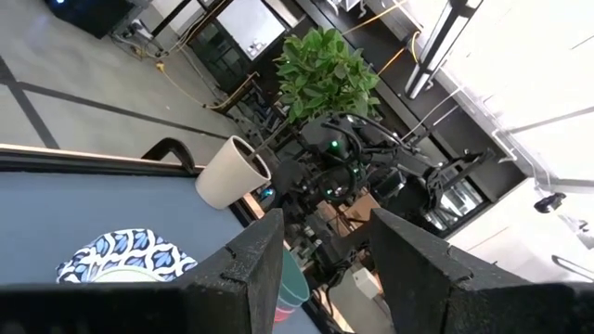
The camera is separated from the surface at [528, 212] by 353.9 centimeters.
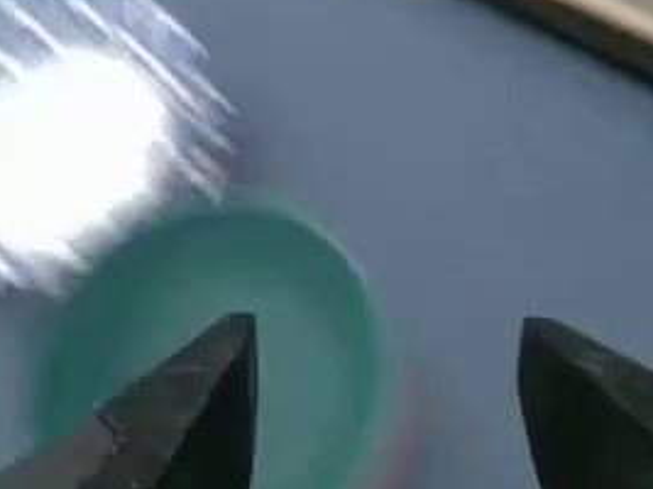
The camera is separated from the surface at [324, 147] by 47.8 centimeters.
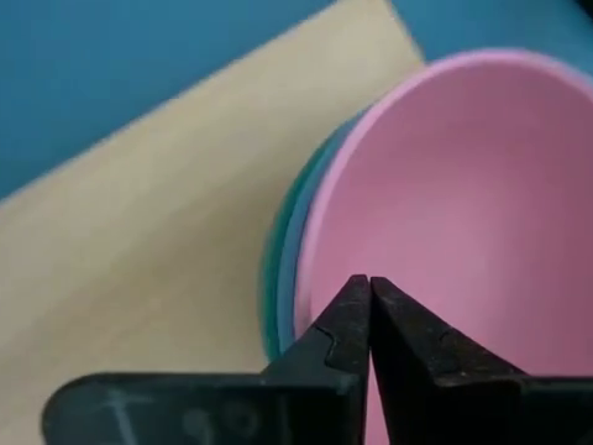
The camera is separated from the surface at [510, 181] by 16.3 centimeters.
